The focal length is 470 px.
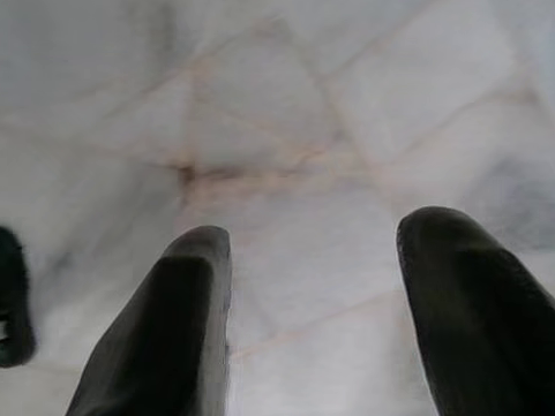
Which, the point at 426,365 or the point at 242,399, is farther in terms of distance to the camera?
the point at 242,399

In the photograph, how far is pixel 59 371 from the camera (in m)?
0.61

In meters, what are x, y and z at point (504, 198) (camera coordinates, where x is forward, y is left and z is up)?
(0.654, -0.307, 0.012)

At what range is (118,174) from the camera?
61.4cm

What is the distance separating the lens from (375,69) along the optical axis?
2.101 feet

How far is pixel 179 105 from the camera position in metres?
0.62

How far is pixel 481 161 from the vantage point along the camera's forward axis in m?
0.65

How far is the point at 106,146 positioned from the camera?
0.61 m

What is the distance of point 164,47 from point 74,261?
310 mm

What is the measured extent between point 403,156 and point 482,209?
5.16 inches

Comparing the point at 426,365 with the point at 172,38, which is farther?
the point at 172,38

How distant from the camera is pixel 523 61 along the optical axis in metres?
0.66

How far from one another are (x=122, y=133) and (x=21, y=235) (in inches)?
7.71

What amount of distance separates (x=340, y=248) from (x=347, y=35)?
0.934 feet

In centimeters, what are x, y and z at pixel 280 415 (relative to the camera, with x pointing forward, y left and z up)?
(62.9, -0.5, -28.5)

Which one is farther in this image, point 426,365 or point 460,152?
point 460,152

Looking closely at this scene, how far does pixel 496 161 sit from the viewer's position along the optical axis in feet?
2.14

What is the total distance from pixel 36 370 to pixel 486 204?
655 mm

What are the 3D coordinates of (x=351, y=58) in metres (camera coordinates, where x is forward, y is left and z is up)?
(0.638, -0.098, 0.199)

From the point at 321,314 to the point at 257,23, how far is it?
39.8cm

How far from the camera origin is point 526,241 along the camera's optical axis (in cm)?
65.7
